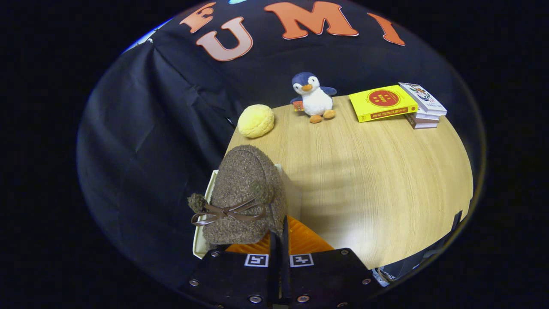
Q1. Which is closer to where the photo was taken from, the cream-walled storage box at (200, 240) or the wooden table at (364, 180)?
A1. The cream-walled storage box

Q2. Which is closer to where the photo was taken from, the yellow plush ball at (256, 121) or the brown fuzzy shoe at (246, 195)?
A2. The brown fuzzy shoe

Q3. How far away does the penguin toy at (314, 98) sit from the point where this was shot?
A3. Around 47 centimeters

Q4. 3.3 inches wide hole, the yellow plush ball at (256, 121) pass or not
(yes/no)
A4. No

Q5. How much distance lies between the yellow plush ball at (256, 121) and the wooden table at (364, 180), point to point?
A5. Around 45 centimeters

